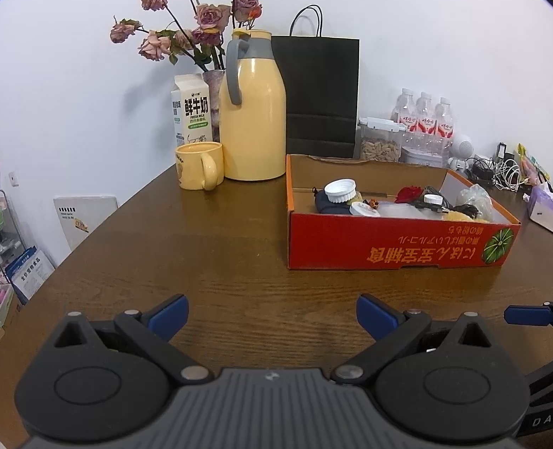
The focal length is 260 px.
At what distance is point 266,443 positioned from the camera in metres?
0.04

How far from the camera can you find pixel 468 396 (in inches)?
1.54

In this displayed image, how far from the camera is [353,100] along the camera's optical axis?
1.813 ft

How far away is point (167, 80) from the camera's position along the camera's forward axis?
660mm

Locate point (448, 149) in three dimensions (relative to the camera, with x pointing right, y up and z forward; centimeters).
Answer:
(51.0, 22.6, 63.8)

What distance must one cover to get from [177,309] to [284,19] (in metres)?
0.74

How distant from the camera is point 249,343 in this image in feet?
0.67

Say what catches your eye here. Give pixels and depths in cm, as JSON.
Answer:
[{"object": "yellow mug", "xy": [199, 164], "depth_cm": 45.8}, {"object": "brown wooden table", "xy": [203, 249], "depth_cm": 32.1}, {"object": "red cardboard box", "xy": [398, 242], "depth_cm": 26.0}, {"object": "milk carton", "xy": [191, 108], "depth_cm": 53.5}, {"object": "yellow thermos", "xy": [251, 119], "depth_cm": 46.8}, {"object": "black paper bag", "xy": [320, 98], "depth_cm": 56.6}]

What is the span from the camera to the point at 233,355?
192mm

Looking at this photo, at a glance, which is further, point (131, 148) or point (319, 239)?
point (131, 148)

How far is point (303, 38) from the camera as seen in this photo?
504mm

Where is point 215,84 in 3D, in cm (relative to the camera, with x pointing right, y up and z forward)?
(-14.0, 32.6, 54.1)

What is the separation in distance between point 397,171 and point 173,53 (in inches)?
21.38

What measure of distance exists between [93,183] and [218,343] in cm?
96.6

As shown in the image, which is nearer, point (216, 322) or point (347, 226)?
point (216, 322)

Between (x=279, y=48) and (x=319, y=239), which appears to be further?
(x=279, y=48)

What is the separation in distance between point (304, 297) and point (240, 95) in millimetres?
366

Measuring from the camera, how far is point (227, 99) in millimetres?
454
